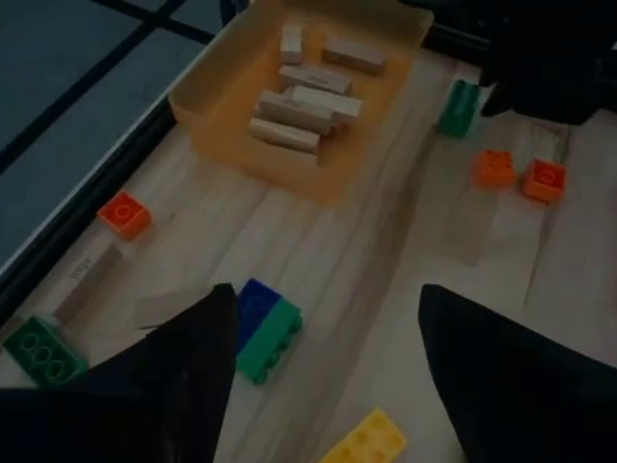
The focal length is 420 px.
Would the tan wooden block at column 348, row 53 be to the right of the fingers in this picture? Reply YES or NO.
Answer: YES
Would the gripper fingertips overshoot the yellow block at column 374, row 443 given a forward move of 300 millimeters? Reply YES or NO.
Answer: YES
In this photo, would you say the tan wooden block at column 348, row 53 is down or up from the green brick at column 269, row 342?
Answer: up
